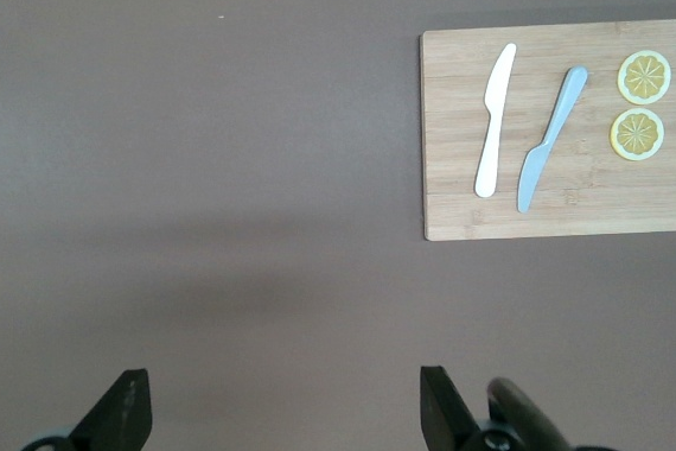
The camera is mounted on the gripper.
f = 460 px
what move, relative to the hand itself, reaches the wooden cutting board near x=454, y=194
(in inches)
Right by 6.9 inches, up by 1.3 inches and forward by 14.4 inches

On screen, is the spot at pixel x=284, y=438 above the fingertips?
No

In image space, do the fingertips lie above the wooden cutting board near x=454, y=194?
No

